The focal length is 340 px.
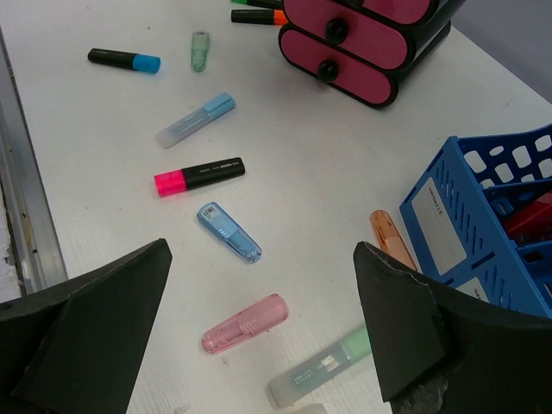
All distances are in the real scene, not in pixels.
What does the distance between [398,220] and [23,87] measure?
535 millimetres

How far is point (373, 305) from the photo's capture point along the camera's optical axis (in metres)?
0.124

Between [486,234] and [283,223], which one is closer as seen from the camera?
[486,234]

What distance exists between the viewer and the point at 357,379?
12.16 inches

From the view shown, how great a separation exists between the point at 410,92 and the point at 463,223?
29.2 centimetres

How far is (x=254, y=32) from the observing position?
22.02 inches

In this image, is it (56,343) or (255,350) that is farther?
(255,350)

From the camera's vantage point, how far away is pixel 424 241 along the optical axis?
35.6 cm

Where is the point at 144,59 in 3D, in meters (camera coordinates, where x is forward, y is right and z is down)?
(0.486, -0.191, -0.221)

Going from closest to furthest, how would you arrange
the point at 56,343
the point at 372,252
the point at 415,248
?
the point at 56,343 → the point at 372,252 → the point at 415,248

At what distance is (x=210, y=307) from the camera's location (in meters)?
0.334

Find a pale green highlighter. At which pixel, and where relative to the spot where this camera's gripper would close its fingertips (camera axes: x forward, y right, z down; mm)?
(200, 51), offset (360, -109, -260)

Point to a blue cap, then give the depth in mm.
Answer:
[147, 64], 486 mm

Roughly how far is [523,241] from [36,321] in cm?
31.3

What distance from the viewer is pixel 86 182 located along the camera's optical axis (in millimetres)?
397

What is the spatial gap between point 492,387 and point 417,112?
0.491 meters

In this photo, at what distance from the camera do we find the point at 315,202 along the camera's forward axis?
0.402 m

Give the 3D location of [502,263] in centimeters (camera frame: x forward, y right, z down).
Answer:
(25.4, 17.2, 3.9)

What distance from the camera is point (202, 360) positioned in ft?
1.015
